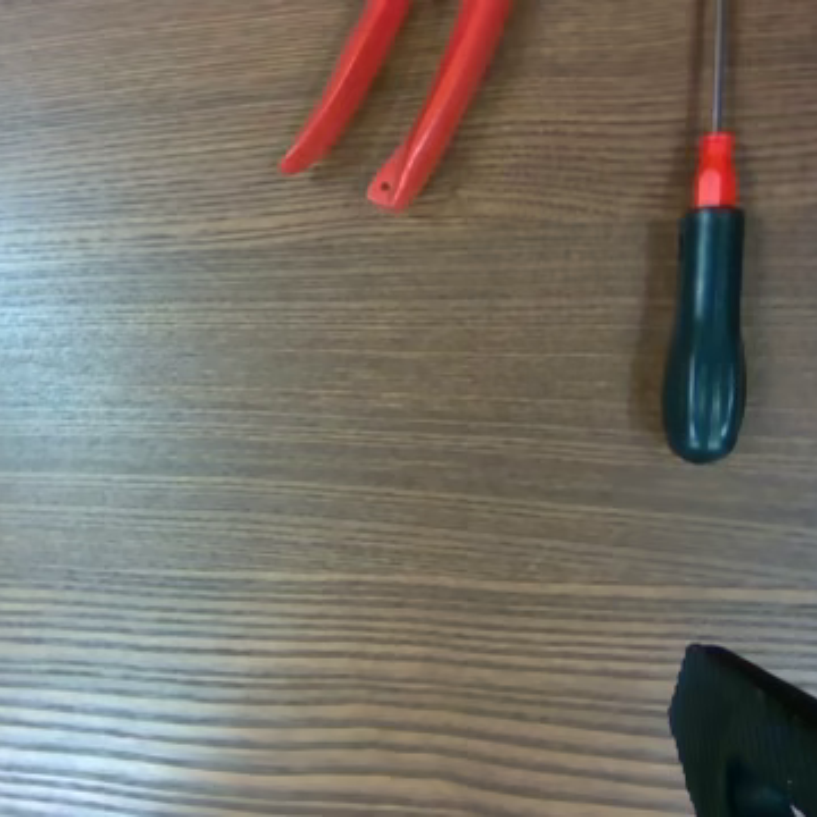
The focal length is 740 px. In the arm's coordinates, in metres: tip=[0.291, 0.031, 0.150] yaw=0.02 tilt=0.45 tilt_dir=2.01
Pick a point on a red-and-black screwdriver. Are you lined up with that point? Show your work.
Red-and-black screwdriver: pixel (709, 352)
Spot straight below the gripper: (408, 498)
Gap right in the picture ≈ 0.090 m
Gap up in the picture ≈ 0.049 m
Picture right, in the arm's axes = (cos(yaw), sin(yaw)) = (cos(0.02), sin(0.02)) = (1.000, 0.020)
Picture up, in the arm's axes = (-sin(yaw), cos(yaw)) = (-0.020, 1.000)
Move = gap right × picture right + gap up × picture up = 0.090 × (1.000, 0.020) + 0.049 × (-0.020, 1.000) = (0.089, 0.051) m
Target = tip + move = (0.291, 0.031) + (0.089, 0.051) = (0.380, 0.082) m
Length of the move = √(0.089² + 0.051²) = 0.103 m
Lined up (within 0.02 m)? 0.103 ≥ 0.02, so no
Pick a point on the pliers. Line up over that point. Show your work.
Pliers: pixel (405, 173)
Spot straight below the gripper: (408, 498)
Gap right in the picture ≈ -0.001 m
Gap up in the picture ≈ 0.107 m
Picture right, in the arm's axes = (cos(yaw), sin(yaw)) = (cos(0.02), sin(0.02)) = (1.000, 0.020)
Picture up, in the arm's axes = (-sin(yaw), cos(yaw)) = (-0.020, 1.000)
Move = gap right × picture right + gap up × picture up = -0.001 × (1.000, 0.020) + 0.107 × (-0.020, 1.000) = (-0.003, 0.107) m
Target = tip + move = (0.291, 0.031) + (-0.003, 0.107) = (0.288, 0.138) m
Length of the move = √((-0.003)² + 0.107²) = 0.107 m
Lined up to begin with (within 0.02 m)? 0.107 ≥ 0.02, so no
